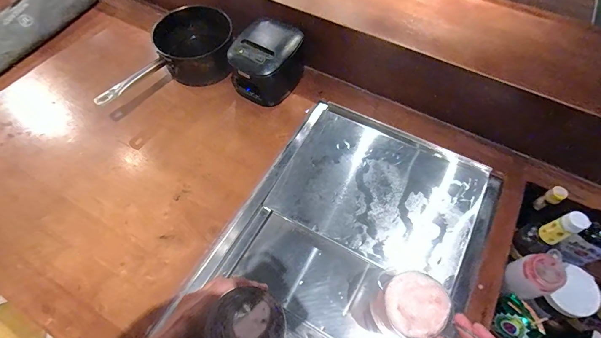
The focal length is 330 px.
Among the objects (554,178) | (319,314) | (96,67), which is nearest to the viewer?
(319,314)

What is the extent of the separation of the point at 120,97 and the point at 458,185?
771 millimetres

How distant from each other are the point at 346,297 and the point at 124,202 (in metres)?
0.47

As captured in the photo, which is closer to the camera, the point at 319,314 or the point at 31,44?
the point at 319,314

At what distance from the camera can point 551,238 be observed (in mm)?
558

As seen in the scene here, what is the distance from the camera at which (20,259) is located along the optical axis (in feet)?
1.96

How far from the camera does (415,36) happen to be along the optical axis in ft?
2.24

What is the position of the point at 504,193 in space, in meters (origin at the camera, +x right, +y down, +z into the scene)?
(0.412, 0.050, 0.665)

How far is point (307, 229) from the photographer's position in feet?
2.11

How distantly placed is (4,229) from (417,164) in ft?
2.71

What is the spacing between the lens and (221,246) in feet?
2.03

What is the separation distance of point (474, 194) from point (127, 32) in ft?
3.17

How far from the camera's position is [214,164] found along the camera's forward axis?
70.9 centimetres

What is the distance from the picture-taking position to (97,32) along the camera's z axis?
926 millimetres

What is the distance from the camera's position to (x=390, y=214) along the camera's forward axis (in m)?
0.64

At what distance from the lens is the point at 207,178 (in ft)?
2.28

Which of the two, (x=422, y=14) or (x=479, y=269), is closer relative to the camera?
(x=479, y=269)

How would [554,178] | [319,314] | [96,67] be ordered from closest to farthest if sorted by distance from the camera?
1. [319,314]
2. [554,178]
3. [96,67]

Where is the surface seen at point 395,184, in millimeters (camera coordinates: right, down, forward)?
(192, 32, 664)

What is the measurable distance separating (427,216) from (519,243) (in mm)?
171

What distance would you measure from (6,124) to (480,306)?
1.04 meters

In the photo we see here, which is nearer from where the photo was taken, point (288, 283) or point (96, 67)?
point (288, 283)

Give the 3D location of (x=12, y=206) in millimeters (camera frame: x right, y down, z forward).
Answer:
(-582, 76, 666)
